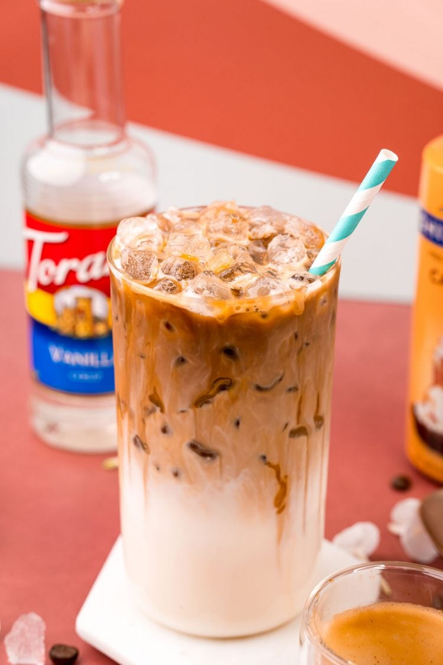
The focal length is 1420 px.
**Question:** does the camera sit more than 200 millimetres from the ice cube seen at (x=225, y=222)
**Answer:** yes

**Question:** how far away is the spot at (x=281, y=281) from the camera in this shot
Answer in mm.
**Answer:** About 467 millimetres.

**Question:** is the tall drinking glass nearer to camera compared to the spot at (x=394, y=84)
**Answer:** yes

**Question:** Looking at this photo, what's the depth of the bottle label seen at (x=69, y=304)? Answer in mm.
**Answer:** Its depth is about 626 millimetres.

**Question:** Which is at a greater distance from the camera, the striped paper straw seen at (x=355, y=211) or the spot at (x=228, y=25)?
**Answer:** The more distant is the spot at (x=228, y=25).

